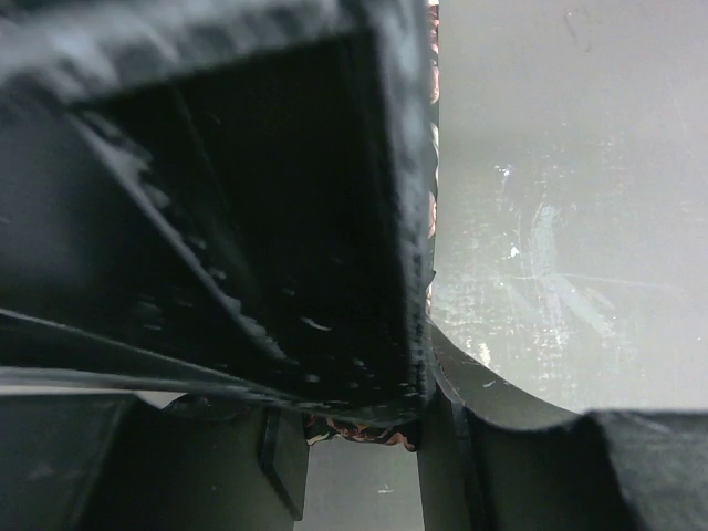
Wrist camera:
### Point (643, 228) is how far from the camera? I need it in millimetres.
Somewhere near 152 millimetres.

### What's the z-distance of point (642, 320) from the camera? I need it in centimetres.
Close to 15.0 centimetres.

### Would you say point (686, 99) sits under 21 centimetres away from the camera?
Yes.

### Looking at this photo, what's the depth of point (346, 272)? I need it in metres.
It's about 0.052 metres away.

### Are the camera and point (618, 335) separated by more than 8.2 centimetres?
Yes.

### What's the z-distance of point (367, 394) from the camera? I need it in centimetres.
7.6 centimetres from the camera.

